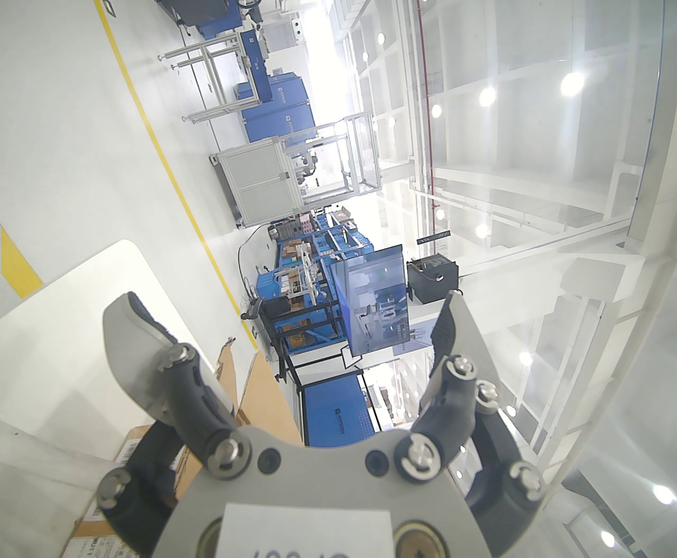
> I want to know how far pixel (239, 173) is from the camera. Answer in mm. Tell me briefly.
Seen from the camera, pixel (239, 173) lies at a depth of 2979 mm.
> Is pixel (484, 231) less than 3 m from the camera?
no
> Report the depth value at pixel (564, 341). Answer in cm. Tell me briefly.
Along the camera's viewing axis, pixel (564, 341) is 384.5 cm out.
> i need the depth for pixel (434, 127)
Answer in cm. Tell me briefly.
The distance from the camera to pixel (434, 127) is 614.6 cm.
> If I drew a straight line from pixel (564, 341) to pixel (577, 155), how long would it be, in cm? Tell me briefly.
distance from pixel (564, 341) to pixel (577, 155) is roughly 281.6 cm
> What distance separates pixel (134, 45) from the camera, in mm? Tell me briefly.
Pixel (134, 45) sits 1707 mm from the camera.
